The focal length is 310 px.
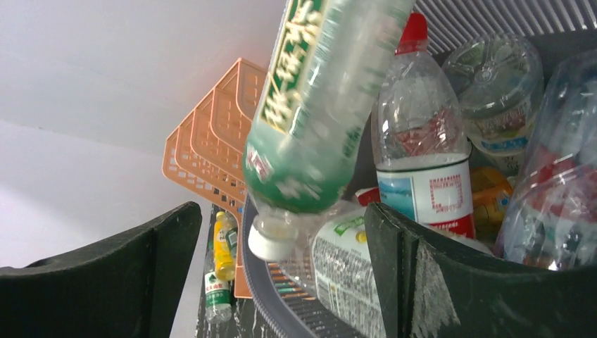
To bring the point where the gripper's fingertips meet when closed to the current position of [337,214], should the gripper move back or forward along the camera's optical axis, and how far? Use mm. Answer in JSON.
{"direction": "forward", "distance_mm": 54}

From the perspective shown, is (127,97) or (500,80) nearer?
(500,80)

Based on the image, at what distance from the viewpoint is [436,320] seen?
0.250 feet

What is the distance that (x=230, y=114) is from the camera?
0.48 m

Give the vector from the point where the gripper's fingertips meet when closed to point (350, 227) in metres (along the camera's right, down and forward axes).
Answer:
(0.039, 0.016, 0.034)

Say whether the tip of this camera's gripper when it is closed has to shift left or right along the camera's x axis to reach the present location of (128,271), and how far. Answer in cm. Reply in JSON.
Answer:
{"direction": "left", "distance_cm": 3.9}

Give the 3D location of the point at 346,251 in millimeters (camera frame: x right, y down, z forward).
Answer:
(27, 44, 171)

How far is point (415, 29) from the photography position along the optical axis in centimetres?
20.1

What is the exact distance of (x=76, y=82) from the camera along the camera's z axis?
0.60 meters

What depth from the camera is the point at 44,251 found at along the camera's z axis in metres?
0.81

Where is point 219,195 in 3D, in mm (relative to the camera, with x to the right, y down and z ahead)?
(-180, 53, 692)

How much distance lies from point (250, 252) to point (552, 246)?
20.4 centimetres

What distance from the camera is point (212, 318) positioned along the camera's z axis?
0.80m

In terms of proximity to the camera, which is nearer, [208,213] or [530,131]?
[530,131]

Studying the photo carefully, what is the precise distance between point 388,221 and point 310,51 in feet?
0.28

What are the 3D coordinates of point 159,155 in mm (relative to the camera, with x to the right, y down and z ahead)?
(-461, -53, 1006)

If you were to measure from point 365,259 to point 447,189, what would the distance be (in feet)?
0.25

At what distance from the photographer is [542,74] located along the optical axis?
0.21m

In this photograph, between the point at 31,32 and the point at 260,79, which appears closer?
the point at 260,79

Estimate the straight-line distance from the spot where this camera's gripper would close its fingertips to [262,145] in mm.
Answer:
34

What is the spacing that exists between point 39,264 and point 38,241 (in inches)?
38.27

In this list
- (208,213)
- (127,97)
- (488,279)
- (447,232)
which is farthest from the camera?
(208,213)

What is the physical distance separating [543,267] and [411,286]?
0.14 metres

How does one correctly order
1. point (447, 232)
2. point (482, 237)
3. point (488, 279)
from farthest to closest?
point (482, 237), point (447, 232), point (488, 279)

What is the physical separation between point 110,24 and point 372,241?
1.636 feet

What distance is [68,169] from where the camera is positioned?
33.72 inches

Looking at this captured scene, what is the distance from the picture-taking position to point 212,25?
42.5 centimetres
